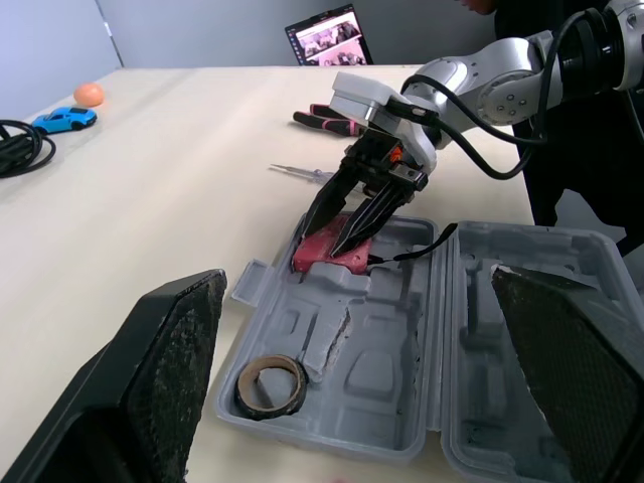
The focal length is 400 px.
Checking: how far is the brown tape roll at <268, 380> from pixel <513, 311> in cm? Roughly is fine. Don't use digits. eighteen centimetres
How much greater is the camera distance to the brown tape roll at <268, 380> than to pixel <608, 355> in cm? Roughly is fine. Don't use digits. eighteen centimetres
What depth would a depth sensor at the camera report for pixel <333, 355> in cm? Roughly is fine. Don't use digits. twenty-five centimetres
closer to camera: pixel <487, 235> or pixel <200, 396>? pixel <200, 396>
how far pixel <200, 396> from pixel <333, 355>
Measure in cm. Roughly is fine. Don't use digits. eighteen centimetres
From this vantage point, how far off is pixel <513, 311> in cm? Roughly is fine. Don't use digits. nine centimetres
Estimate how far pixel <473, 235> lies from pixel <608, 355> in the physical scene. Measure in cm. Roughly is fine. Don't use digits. twenty-six centimetres
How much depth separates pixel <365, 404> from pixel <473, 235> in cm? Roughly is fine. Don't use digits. nine centimetres
